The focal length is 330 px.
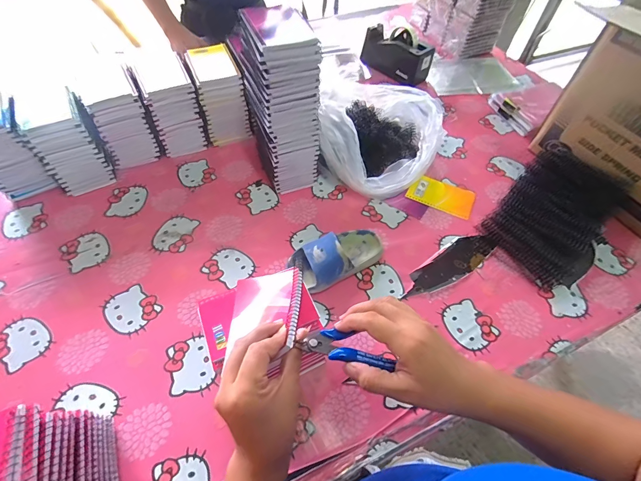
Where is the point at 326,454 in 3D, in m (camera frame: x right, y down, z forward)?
(0.008, 0.274, 0.420)

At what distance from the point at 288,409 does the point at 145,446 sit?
274mm

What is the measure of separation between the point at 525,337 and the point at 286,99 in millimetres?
530

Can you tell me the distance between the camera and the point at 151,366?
0.477 meters

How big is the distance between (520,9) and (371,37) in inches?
54.66

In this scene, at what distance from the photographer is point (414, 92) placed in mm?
752

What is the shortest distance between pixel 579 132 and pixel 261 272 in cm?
68.0

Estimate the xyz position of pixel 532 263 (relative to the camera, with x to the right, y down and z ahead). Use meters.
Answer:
(0.374, 0.041, 0.581)

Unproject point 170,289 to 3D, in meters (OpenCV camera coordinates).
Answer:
(-0.251, 0.082, 0.549)

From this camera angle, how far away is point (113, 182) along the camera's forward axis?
0.677m

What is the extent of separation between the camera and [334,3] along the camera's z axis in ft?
5.478

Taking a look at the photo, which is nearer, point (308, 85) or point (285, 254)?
point (308, 85)

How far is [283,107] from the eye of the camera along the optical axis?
530 millimetres

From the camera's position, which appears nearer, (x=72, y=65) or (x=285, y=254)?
(x=285, y=254)

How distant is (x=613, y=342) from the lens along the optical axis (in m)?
1.366

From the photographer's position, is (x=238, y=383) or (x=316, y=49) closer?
(x=238, y=383)

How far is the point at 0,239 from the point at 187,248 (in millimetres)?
334

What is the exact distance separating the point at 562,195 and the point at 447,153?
9.62 inches

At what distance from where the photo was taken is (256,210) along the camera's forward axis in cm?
65.0

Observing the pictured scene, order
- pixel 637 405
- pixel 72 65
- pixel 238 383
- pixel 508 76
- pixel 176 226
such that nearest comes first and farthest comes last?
1. pixel 238 383
2. pixel 176 226
3. pixel 508 76
4. pixel 637 405
5. pixel 72 65

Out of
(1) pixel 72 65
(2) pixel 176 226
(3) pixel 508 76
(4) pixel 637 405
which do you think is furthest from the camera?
(1) pixel 72 65

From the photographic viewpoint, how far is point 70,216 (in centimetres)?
62.7

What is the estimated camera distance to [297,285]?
386 millimetres
